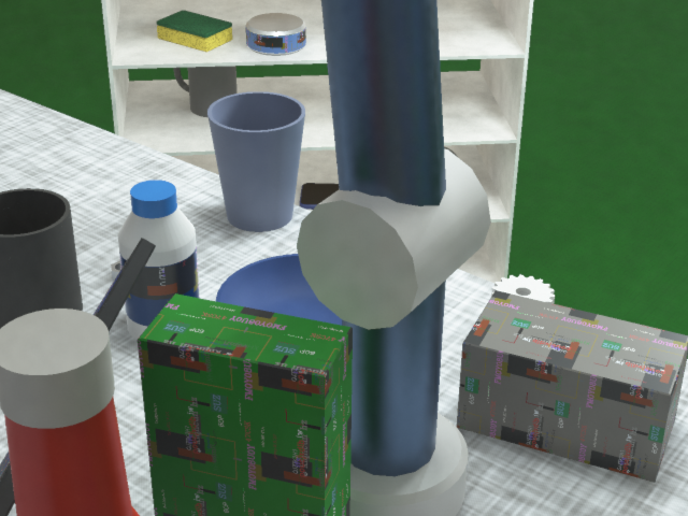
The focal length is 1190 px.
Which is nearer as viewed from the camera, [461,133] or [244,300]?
[244,300]

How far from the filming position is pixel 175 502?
592 millimetres

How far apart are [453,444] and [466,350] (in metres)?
0.06

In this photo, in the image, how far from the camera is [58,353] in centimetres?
30.8

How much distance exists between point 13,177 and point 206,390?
552 millimetres

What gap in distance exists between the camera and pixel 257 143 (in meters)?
0.91

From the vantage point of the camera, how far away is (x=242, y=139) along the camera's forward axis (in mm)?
908

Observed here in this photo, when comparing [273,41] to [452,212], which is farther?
[273,41]

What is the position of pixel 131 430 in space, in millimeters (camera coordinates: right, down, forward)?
(-132, 108, 749)

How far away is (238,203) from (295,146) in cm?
6.6

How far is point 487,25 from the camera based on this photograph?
1.79 metres

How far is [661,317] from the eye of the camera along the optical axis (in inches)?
82.41

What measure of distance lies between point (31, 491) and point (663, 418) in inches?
17.79

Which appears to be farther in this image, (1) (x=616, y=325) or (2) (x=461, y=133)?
(2) (x=461, y=133)

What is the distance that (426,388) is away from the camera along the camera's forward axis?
0.64 metres

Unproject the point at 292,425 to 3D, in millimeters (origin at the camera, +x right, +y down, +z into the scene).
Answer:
(-23, 76, 542)

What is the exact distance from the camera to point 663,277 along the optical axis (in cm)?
220.6

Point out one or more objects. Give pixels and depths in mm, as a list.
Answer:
- mug (25,258): 800 mm
- box (572,384): 699 mm
- bottle (167,257): 793 mm
- cup (257,157): 917 mm
